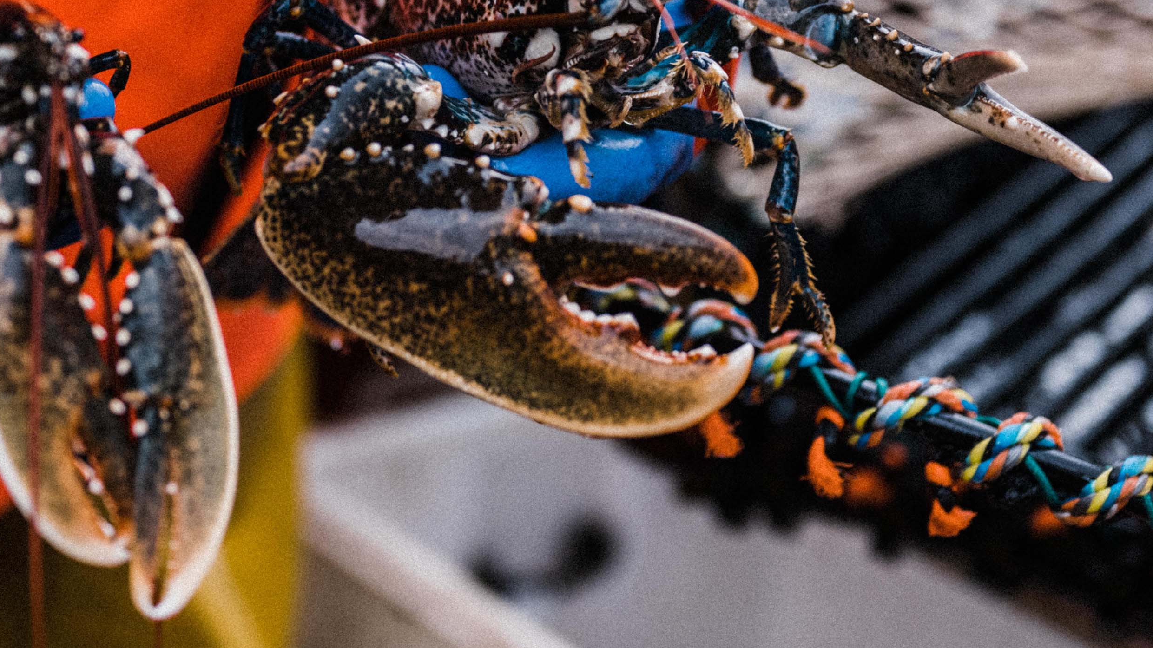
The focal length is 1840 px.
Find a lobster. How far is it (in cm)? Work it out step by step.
Location: (527, 91)
Endpoints: (227, 167), (1015, 70)
Apparent size = √((1015 - 227)² + (167 - 70)²) = 794 px
Actual size ≈ 22.1 cm
Distance from the camera = focal length · actual size / apparent size = 1840 · 22.1 / 794 = 51.2 cm
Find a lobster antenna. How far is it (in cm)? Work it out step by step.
Location: (365, 49)
Endpoints: (135, 133), (583, 16)
Apparent size = √((583 - 135)² + (133 - 16)²) = 463 px
Actual size ≈ 13.1 cm
Distance from the camera = focal length · actual size / apparent size = 1840 · 13.1 / 463 = 52.1 cm
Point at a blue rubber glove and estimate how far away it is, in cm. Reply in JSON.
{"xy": [623, 145], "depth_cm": 53.6}
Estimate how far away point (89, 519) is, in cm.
43.3
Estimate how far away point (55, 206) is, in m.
0.45
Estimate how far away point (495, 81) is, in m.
0.54
